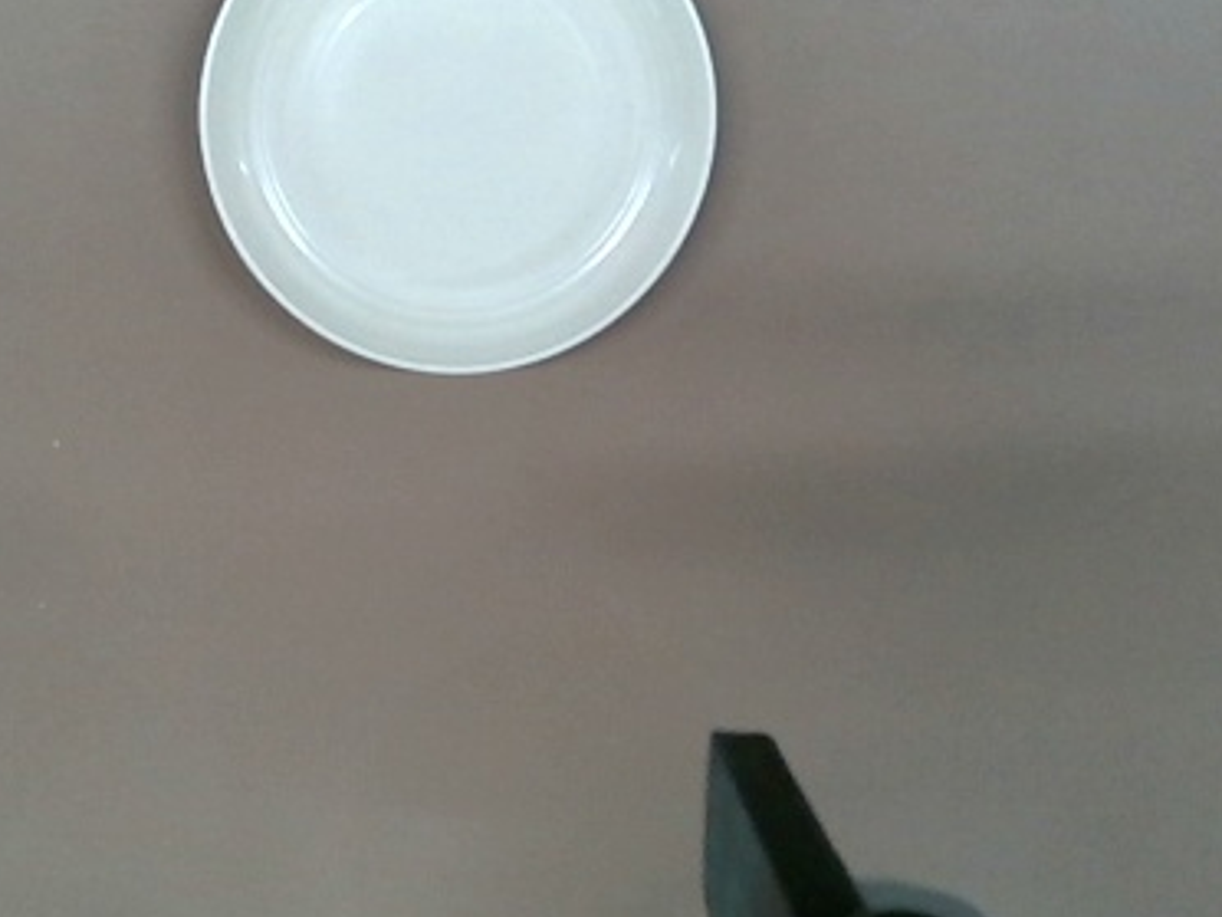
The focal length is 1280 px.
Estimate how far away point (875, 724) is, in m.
0.562
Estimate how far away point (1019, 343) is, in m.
0.527
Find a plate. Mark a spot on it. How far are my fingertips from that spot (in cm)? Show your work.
Where the fingertips would meet: at (345, 760), depth ≈ 16.4 cm
Plate: at (461, 64), depth ≈ 50.2 cm
Forward = object depth - fingertip depth = 50.2 - 16.4 = 33.8 cm
Right of the fingertips ≈ 2.4 cm
Down from the fingertips ≈ -15.2 cm
Total distance = √(forward² + right² + down²) = √(33.8² + 2.4² + (-15.2)²) = 37.1 cm
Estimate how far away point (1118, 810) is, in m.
0.570
